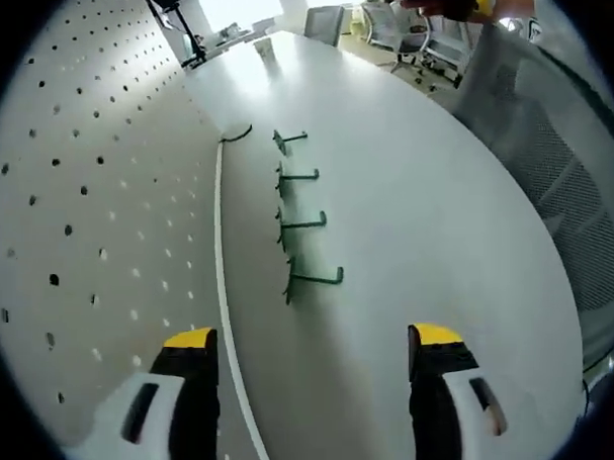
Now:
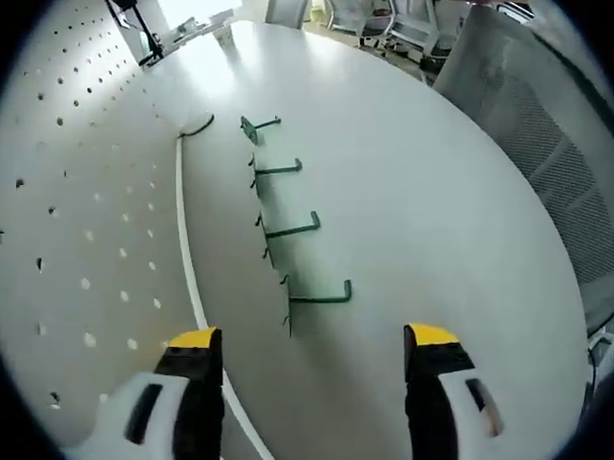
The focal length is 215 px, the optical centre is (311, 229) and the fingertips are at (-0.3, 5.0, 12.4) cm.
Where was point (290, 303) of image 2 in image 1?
[291, 278]
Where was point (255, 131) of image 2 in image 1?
[283, 144]
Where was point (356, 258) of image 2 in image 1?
[355, 252]
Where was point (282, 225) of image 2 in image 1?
[296, 220]
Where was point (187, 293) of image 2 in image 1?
[215, 284]
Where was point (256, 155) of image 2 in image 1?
[283, 163]
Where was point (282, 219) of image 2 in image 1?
[297, 216]
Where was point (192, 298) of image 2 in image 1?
[219, 288]
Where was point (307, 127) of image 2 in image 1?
[328, 143]
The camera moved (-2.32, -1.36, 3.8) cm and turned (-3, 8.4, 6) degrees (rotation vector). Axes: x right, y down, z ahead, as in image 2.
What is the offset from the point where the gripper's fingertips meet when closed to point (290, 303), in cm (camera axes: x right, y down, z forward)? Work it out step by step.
In image 1: (291, 278)
Lens distortion: small
Without the rotation = (291, 278) rotated by (3, -8.4, -6) degrees = (264, 271)
Disparity in y = 271 - 303 = -32 px
Pixels from centre = 271 - 229 = 42 px
Depth = (focal length * move down - pixels from centre * move ahead) / disparity = (215 * (-1.36) - 42 * 3.8) / (-32) = (-292.4 - 159.6) / (-32) = -452 / (-32) = 14.1 cm
Right of the camera = (x - centre x) * depth / focal length = (290 - 311) * 14.1 / 215 = -1.4 cm
Down from the camera = (y - centre y) * depth / focal length = (303 - 229) * 14.1 / 215 = 4.9 cm
Offset = (right, down, depth) - fingertips = (-1.4, 4.9, 14.1) - (-0.3, 5.0, 12.4) = (-1.1, -0.1, 1.7) cm
Would the fingertips close on that exact spot? no
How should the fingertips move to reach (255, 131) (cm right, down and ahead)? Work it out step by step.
In image 1: (283, 144)
Lens distortion: too large to triangulate
Depth by eye ~ 20.1 cm
Right of the camera ~ -5.8 cm
Down from the camera ~ -10.2 cm
Offset = (right, down, depth) - fingertips = (-5.8, -10.2, 20.1) - (-0.3, 5.0, 12.4) = (-5.5, -15.2, 7.7) cm
Would the fingertips close on that exact spot? no
